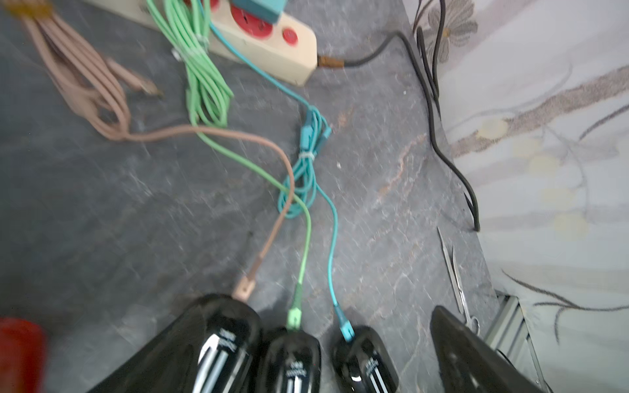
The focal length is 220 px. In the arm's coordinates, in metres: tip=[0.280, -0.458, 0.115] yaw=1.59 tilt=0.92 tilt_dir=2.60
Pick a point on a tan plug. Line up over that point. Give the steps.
Tan plug: at (245, 289)
Spot straight below the gripper: (248, 292)
Gap right in the image ≈ -0.009 m
Gap up in the image ≈ 0.005 m
Image right, in the arm's axes = (cos(yaw), sin(yaw)) = (cos(1.59), sin(1.59)) = (-0.019, 1.000)
Image up, in the arm's axes = (-sin(yaw), cos(yaw)) = (-1.000, -0.019)
Move = gap right · image right + gap up · image up = -0.009 · (-0.019, 1.000) + 0.005 · (-1.000, -0.019) = (-0.005, -0.009) m
Target = tip + move = (0.280, -0.458) + (-0.005, -0.009) = (0.275, -0.467) m
Distance to move = √((-0.005)² + (-0.009)²) = 0.010 m
Lined up to begin with (within 0.02 m)? 0.010 < 0.02, so yes
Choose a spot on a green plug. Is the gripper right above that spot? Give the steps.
Green plug: at (295, 314)
Spot straight below the gripper: (248, 292)
Gap right in the image ≈ 0.033 m
Gap up in the image ≈ -0.016 m
Image right, in the arm's axes = (cos(yaw), sin(yaw)) = (cos(1.59), sin(1.59)) = (-0.019, 1.000)
Image up, in the arm's axes = (-sin(yaw), cos(yaw)) = (-1.000, -0.019)
Move = gap right · image right + gap up · image up = 0.033 · (-0.019, 1.000) + (-0.016) · (-1.000, -0.019) = (0.015, 0.033) m
Target = tip + move = (0.280, -0.458) + (0.015, 0.033) = (0.295, -0.425) m
Distance to move = √(0.015² + 0.033²) = 0.036 m
Lined up (within 0.02 m)? 0.036 ≥ 0.02, so no
